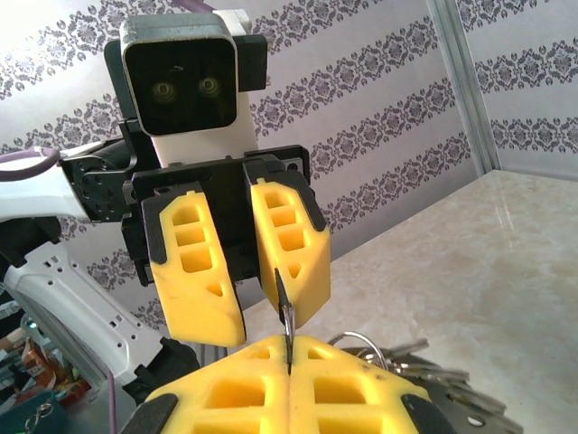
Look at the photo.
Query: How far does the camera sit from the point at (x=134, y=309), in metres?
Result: 0.771m
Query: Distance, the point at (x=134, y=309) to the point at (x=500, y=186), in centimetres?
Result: 82.5cm
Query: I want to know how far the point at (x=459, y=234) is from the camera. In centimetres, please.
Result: 65.6cm
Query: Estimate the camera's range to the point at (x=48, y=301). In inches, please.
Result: 16.1in
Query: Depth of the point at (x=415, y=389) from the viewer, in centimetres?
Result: 6.5cm
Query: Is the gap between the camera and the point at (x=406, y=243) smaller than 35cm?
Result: No
